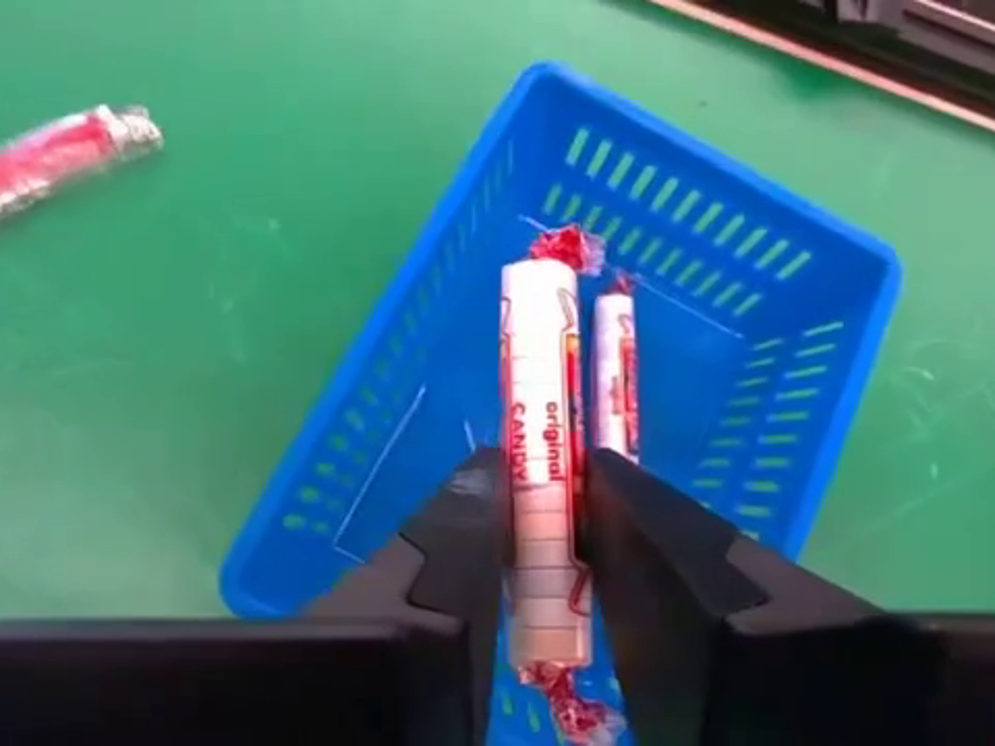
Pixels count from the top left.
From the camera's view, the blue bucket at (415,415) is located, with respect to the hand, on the left.
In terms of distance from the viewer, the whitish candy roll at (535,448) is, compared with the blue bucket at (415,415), closer.
